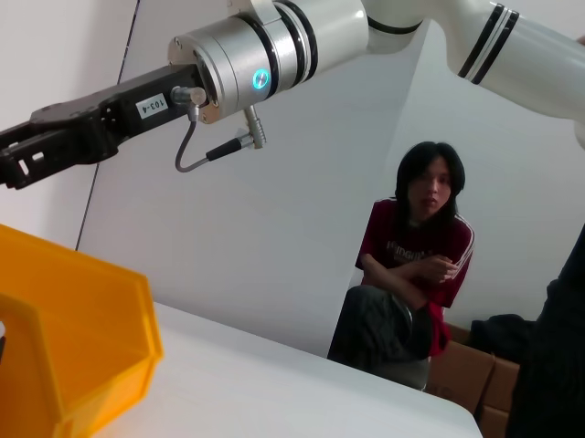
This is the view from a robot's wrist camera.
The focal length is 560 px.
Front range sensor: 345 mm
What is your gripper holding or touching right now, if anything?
Nothing that I can see.

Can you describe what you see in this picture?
A silver-white robot arm with a black gripper reaches over a white table with a yellow-orange bin on it, while a person with dark hair and a red shirt sits behind with folded arms.

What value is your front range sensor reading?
345 mm

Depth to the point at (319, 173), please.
0.79 meters.

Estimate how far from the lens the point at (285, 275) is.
0.80 meters.

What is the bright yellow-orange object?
It's an open plastic bin.

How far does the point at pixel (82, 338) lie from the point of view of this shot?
0.47 meters.

